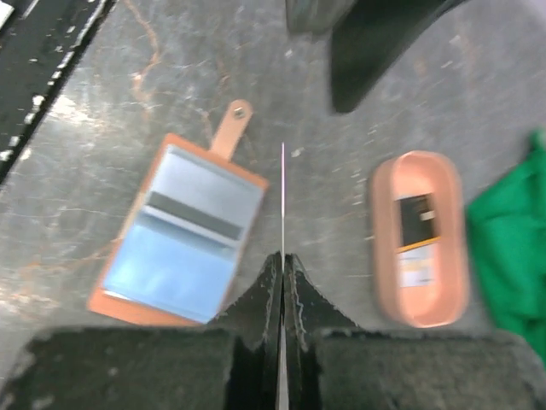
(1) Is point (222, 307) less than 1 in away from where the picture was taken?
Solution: no
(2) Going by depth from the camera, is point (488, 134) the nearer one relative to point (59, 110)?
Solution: no
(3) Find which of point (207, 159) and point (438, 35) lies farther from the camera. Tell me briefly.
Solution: Farther: point (438, 35)
